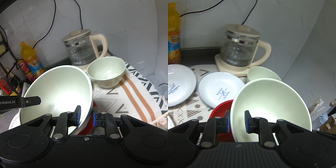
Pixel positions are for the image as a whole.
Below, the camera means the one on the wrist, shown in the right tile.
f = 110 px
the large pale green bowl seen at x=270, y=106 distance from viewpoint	22.3 cm
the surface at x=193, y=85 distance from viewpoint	33.5 cm
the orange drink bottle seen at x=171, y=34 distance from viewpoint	28.8 cm
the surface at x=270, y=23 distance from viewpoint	58.9 cm
